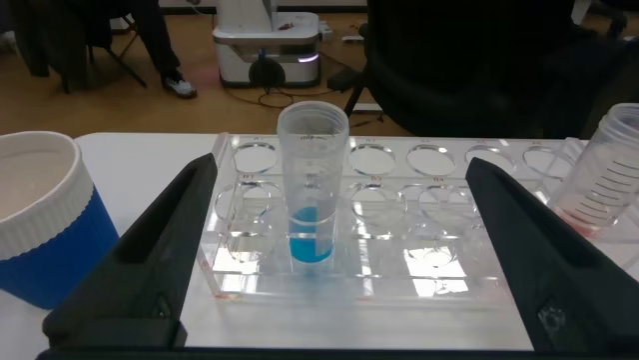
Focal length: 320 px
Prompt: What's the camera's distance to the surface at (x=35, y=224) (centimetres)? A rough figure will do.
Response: About 15 cm.

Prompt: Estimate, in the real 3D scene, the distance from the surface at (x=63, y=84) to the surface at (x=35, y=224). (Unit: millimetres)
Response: Looks like 2220 mm.

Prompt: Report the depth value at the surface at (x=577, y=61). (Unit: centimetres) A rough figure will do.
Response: Maybe 60 cm.

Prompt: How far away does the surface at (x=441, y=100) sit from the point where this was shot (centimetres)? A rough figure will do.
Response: It's 76 cm away.

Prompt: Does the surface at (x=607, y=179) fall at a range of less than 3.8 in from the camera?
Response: No

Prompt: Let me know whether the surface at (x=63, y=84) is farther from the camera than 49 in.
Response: Yes

